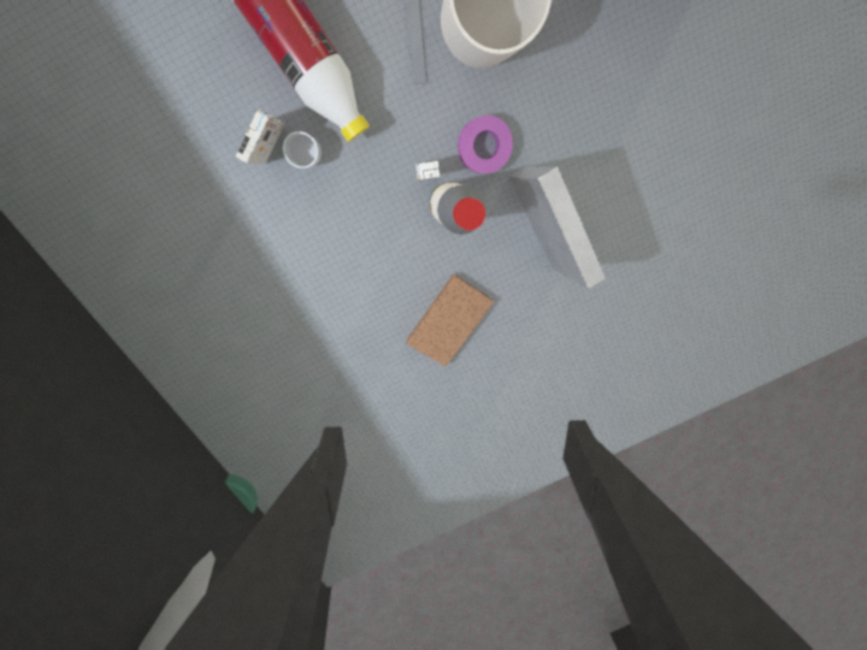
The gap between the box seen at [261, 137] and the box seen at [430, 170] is 6 inches.
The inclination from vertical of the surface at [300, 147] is 90 degrees.
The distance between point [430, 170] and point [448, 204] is 3 inches.
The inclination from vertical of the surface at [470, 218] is 90 degrees.
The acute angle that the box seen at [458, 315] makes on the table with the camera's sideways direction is 55 degrees.
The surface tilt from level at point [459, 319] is 0 degrees.
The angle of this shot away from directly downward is 21 degrees.
